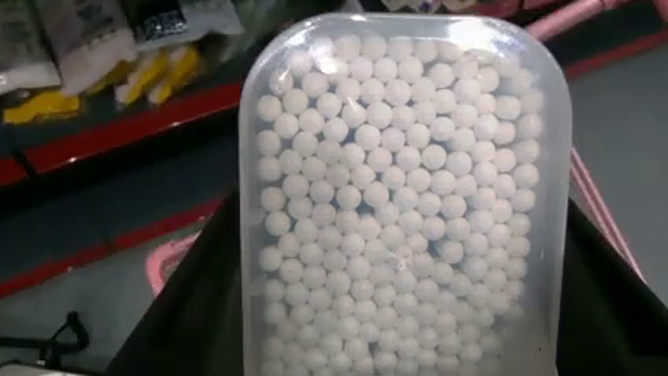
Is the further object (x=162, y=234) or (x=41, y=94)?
(x=162, y=234)

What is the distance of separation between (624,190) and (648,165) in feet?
0.351

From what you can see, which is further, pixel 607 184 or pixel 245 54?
pixel 607 184

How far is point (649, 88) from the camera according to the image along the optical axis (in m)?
1.448

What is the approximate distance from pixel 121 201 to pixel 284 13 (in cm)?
57.8

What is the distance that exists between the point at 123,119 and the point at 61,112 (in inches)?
3.19

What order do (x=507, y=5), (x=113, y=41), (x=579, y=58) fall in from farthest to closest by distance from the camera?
(x=579, y=58) > (x=507, y=5) > (x=113, y=41)

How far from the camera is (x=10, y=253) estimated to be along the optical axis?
41.86 inches

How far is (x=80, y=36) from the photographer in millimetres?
729

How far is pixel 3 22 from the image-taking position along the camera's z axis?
751 millimetres

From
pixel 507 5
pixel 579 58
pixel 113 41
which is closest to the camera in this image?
pixel 113 41

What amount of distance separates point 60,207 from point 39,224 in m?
0.052

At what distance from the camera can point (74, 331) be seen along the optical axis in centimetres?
111.8

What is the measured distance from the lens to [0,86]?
0.720 meters

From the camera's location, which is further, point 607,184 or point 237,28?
point 607,184

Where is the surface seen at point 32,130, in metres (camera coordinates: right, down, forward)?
(-0.426, -0.079, 0.744)

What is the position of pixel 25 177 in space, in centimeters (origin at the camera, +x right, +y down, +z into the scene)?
(-45.3, -1.3, 77.1)

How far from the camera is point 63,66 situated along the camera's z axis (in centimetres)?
73.5

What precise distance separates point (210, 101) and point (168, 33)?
11.9cm

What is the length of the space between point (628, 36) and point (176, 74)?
1150 mm

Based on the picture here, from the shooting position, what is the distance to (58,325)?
112.5 centimetres

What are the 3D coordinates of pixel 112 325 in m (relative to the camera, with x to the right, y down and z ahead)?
(-0.495, 0.306, 1.142)

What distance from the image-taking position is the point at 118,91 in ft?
2.502
